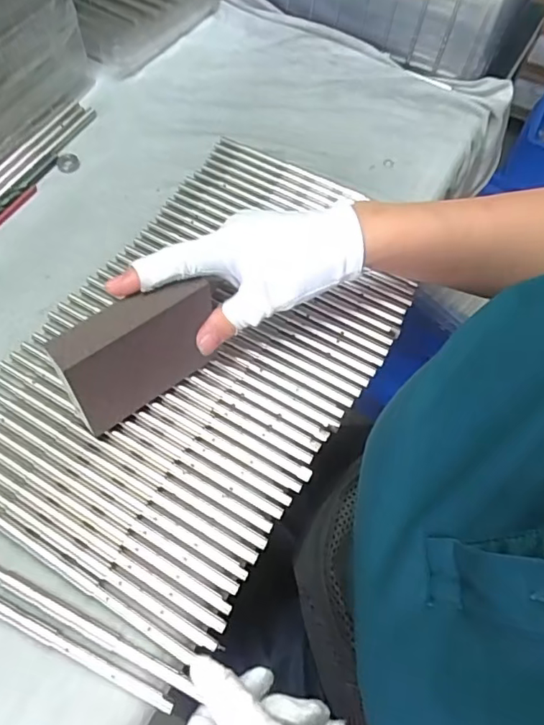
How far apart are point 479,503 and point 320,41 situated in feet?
1.646

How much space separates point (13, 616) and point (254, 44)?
552 millimetres

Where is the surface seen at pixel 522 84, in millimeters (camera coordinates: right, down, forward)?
(645, -721, 1428)

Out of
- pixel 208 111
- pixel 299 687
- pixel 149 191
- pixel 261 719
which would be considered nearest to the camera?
pixel 261 719

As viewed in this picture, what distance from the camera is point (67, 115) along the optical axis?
480 mm

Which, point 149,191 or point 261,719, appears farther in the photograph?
point 149,191

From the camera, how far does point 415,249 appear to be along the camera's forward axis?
338mm

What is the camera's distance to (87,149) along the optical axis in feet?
1.527

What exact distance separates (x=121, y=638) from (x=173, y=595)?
0.114 feet

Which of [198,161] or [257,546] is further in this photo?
[198,161]

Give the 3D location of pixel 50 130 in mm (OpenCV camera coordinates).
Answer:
(-200, -209, 468)

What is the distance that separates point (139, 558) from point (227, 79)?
1.475 feet

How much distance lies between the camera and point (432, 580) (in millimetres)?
216

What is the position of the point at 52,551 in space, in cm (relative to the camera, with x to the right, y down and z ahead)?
(-12.7, 10.9, 30.0)

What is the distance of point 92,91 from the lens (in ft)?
1.653

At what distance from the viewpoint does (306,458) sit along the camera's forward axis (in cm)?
34.0

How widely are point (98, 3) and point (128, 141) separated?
0.598ft

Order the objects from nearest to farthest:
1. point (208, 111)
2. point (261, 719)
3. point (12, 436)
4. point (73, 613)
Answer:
point (261, 719), point (73, 613), point (12, 436), point (208, 111)

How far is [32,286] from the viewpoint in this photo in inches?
15.56

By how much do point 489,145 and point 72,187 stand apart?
0.407m

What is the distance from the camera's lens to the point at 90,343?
278 millimetres

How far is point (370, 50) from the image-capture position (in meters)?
0.533

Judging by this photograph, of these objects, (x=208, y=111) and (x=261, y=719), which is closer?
(x=261, y=719)
